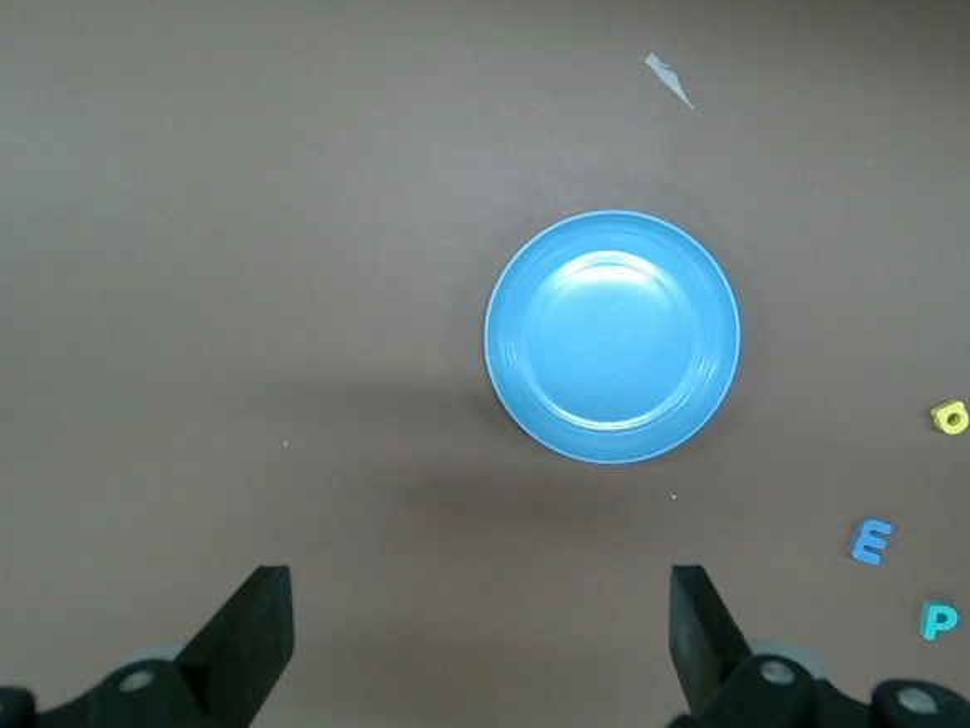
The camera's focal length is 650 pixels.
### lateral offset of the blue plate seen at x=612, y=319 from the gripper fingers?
81 millimetres to the right

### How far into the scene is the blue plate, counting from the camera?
517 millimetres

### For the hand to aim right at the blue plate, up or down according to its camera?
up

